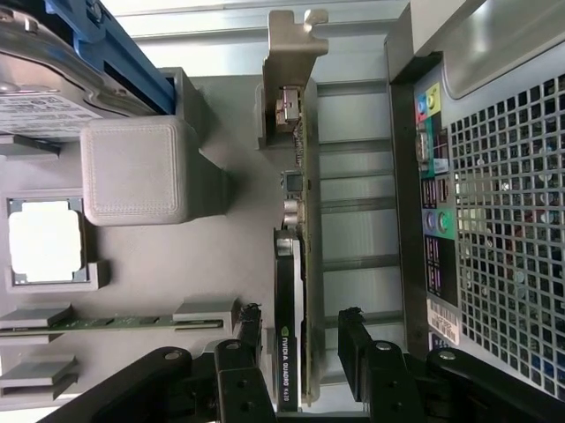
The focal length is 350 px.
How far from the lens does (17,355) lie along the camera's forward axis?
23.2cm

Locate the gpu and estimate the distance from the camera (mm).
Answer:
(296,265), 156 mm

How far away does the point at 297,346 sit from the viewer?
0.159 m

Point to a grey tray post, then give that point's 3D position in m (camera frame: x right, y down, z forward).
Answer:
(137, 172), at (-0.037, -0.011, 0.090)

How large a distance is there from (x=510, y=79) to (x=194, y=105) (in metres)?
0.161

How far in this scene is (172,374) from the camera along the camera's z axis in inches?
3.55

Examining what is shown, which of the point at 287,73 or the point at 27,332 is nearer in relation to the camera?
the point at 287,73

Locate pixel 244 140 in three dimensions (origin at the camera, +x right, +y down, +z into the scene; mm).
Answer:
(-25, -50, 231)

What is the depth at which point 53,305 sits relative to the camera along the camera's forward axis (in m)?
0.228

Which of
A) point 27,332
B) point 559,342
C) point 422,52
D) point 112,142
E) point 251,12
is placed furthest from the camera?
point 251,12

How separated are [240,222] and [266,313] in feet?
0.209

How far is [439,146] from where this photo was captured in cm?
19.3

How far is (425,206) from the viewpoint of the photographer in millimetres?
215

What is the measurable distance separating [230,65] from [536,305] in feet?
0.705

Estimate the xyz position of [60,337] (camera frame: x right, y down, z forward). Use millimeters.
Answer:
(-149, 82, 231)

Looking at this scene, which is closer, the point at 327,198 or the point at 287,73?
the point at 287,73

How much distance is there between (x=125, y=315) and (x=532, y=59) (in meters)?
0.254

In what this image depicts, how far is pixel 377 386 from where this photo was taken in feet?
0.267

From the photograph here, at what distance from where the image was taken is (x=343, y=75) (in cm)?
23.5
